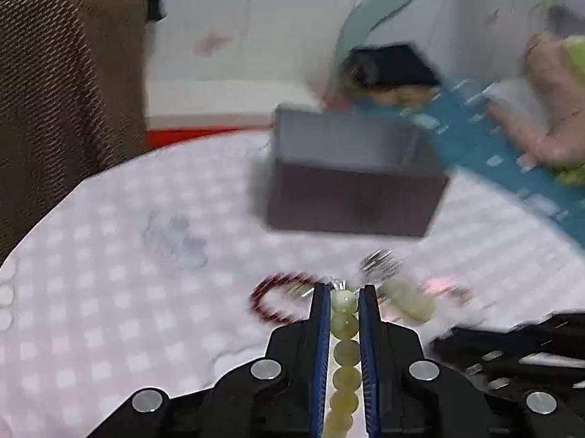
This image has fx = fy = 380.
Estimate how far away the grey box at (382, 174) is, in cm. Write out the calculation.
Real size ≈ 13.6 cm
Endpoints: (273, 167), (448, 179)
Apparent size = √((448 − 273)² + (179 − 167)²) = 175 px
Distance = focal length × real size / apparent size = 380 × 13.6 / 175 = 29.5 cm
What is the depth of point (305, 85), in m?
1.485
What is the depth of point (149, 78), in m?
1.208
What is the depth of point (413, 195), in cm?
30.1
